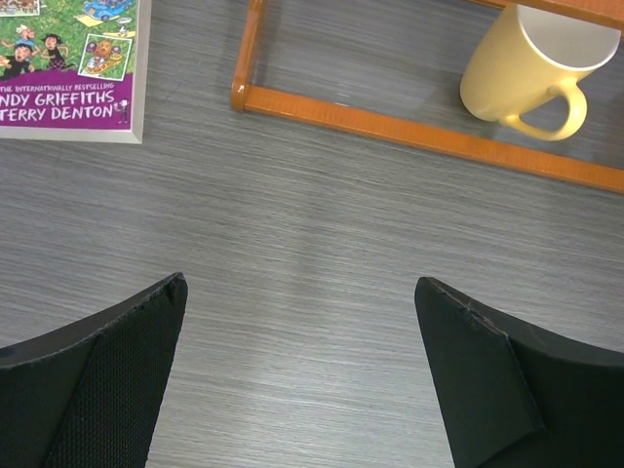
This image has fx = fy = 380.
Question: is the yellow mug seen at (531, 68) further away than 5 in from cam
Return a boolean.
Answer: True

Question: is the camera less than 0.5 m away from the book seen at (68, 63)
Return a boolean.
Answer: True

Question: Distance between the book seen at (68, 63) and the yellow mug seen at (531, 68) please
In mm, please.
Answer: 362 mm

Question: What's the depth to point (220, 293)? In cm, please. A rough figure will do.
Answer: 32 cm

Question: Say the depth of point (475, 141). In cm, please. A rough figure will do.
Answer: 35 cm

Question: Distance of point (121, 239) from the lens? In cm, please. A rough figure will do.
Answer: 32 cm

